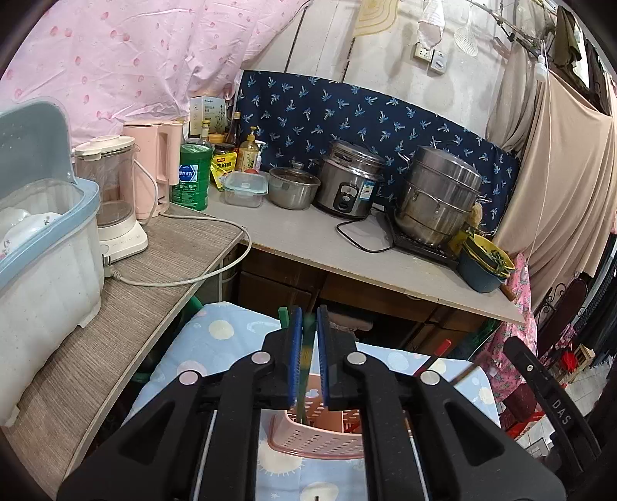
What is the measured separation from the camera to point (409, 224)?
2.544 feet

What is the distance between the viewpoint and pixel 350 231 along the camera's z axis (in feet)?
2.625

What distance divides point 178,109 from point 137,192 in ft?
1.416

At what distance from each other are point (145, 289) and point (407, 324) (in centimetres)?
93.2

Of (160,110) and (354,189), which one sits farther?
(354,189)

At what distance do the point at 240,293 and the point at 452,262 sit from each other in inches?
31.39

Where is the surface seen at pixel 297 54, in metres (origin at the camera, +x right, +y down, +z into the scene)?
(-0.056, -0.962, 0.870)

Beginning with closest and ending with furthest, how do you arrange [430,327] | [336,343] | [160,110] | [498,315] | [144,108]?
[336,343], [144,108], [160,110], [498,315], [430,327]

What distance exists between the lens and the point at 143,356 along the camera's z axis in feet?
0.809

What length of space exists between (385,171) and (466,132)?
0.468 m

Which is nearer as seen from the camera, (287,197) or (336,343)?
(336,343)

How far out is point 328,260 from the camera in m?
0.613

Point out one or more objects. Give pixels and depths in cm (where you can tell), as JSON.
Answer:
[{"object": "green chopstick", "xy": [305, 382]}, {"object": "rice cooker", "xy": [349, 180], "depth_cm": 78.8}, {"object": "steamer pot", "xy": [440, 196], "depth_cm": 67.3}, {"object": "blender", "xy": [112, 200], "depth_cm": 35.8}, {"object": "pink perforated utensil basket", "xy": [320, 437], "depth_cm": 18.4}, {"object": "pink kettle", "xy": [154, 165], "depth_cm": 44.1}]

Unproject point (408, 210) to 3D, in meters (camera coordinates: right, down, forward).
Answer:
(0.345, -0.139, 0.769)

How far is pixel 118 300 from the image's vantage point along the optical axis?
29.0 centimetres

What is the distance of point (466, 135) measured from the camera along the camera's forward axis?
83.3cm

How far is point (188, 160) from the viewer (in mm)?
540

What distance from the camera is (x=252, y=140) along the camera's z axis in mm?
882
